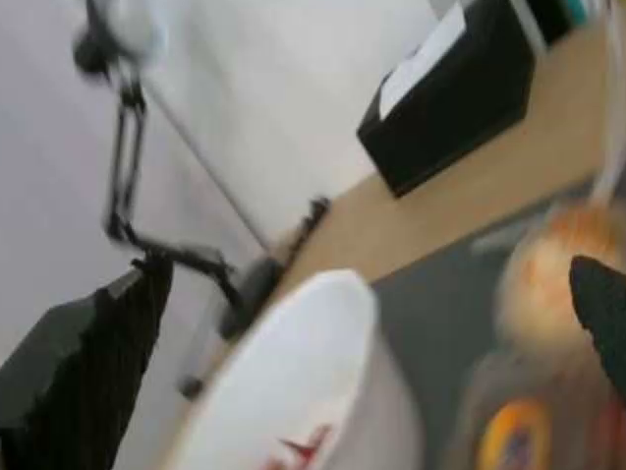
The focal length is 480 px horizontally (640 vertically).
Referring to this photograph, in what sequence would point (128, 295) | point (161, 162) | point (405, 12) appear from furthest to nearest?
point (161, 162) → point (405, 12) → point (128, 295)

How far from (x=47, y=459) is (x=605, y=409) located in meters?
0.277

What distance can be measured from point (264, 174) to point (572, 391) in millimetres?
767

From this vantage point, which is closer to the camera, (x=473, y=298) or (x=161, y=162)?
(x=473, y=298)

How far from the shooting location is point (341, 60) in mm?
777

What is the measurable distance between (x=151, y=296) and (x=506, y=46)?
547 mm

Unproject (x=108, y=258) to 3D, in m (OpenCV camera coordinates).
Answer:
(-0.444, 0.039, 1.060)

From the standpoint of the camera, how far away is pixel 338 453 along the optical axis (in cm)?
27.6

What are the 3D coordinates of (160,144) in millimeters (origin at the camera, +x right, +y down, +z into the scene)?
(-317, -142, 1024)

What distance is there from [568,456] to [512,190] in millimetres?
266

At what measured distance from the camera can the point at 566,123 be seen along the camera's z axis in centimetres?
48.3

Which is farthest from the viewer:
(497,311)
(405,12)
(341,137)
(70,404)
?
(341,137)

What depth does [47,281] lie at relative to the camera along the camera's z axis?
98.3 centimetres

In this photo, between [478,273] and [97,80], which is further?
[97,80]

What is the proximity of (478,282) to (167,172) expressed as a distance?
790 millimetres

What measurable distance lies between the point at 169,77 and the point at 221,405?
25.37 inches

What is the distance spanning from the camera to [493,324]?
379 mm

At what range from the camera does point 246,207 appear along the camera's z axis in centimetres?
106.2

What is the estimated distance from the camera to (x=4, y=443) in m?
0.074

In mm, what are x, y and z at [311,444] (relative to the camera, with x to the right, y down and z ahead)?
(-2, 149, 447)

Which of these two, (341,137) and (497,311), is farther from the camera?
(341,137)

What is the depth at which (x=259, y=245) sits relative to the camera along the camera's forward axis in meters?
1.083

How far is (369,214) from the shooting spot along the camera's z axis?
2.403 ft
